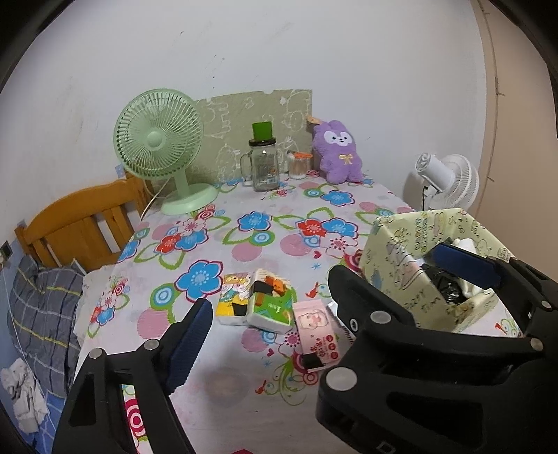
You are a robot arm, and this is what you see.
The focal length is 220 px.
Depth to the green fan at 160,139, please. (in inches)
About 14.0 inches.
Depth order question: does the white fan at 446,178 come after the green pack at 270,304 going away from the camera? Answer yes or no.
Yes.
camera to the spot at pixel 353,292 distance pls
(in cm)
About 8.6 centimeters.
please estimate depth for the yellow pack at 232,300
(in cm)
About 25.4 centimeters.
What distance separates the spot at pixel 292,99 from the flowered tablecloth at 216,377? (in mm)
About 704 millimeters.
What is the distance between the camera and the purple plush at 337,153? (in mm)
About 563 millimeters.
